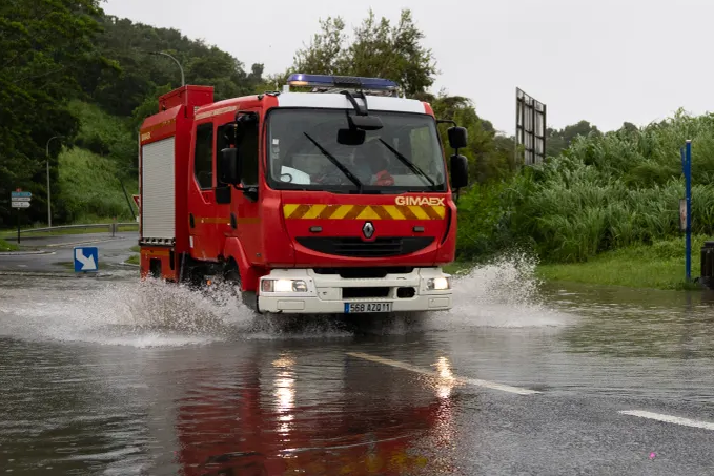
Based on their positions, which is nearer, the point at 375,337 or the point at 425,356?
the point at 425,356

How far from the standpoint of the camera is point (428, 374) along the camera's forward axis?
10.5 meters

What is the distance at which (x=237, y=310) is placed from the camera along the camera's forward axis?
14.9 meters

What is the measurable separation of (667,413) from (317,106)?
7.33m

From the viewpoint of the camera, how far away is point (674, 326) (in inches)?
598

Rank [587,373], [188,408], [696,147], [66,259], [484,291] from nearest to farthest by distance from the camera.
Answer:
[188,408]
[587,373]
[484,291]
[696,147]
[66,259]

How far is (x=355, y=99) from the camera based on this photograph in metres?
14.6

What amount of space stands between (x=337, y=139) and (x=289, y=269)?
5.50ft

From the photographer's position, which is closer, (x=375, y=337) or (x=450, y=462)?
(x=450, y=462)

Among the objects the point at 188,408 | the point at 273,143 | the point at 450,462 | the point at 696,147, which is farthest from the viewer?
the point at 696,147

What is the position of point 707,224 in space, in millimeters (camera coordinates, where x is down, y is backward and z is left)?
(-354, -31448, -9086)

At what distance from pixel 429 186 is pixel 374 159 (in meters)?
0.74

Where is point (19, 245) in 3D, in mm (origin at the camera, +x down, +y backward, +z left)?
(342, -58209, 16012)

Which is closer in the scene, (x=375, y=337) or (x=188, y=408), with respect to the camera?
(x=188, y=408)

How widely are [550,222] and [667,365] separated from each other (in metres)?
21.9

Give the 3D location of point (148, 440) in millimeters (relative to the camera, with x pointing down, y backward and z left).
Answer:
(1213, -7353, 1245)

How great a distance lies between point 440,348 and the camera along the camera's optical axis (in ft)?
42.0

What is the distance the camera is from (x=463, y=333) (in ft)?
47.1

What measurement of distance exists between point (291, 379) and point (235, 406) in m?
1.55

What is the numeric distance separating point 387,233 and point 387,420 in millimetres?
6168

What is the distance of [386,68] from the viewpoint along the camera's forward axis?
39953mm

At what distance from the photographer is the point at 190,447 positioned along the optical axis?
281 inches

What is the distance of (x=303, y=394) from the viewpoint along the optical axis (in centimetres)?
941
